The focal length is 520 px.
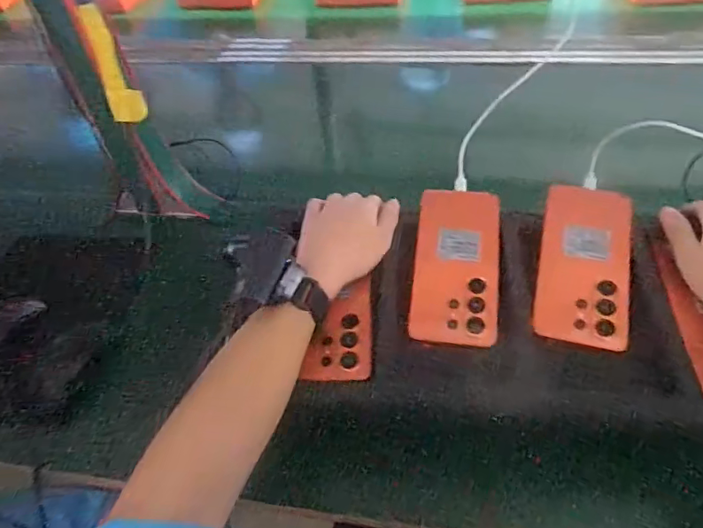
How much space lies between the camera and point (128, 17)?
1223 millimetres

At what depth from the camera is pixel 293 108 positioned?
1.730m

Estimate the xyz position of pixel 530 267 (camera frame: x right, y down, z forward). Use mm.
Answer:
(168, 3, 486)

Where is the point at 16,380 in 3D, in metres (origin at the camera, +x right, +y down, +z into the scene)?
(-0.416, 0.145, 0.642)

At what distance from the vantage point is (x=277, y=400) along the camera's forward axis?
15.33 inches

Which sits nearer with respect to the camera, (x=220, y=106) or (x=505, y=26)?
(x=505, y=26)

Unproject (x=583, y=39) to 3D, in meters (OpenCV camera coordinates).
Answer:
(0.528, -0.510, 1.175)

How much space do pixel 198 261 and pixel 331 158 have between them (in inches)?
40.14

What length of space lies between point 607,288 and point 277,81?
4.734 ft

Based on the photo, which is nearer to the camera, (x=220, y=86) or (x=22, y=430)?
(x=22, y=430)

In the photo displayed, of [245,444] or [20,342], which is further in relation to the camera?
[20,342]

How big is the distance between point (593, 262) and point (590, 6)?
36.28 inches

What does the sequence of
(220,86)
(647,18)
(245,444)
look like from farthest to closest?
(220,86), (647,18), (245,444)

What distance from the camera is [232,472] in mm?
362

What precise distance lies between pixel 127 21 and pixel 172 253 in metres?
0.777

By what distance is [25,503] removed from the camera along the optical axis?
2.126ft

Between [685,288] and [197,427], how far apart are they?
42.4 cm

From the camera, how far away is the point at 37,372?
26.05 inches

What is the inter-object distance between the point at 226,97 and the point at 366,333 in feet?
4.586

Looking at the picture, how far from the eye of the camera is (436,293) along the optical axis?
47.4 cm

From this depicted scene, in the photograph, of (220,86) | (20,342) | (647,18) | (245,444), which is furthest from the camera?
(220,86)

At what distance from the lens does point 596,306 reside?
455mm

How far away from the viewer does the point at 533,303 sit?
464 millimetres
